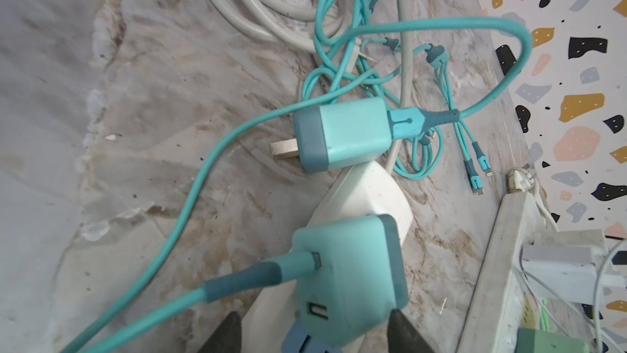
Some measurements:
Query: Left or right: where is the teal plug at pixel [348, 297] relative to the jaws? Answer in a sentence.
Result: Relative to the gripper, the teal plug at pixel [348, 297] is on the right.
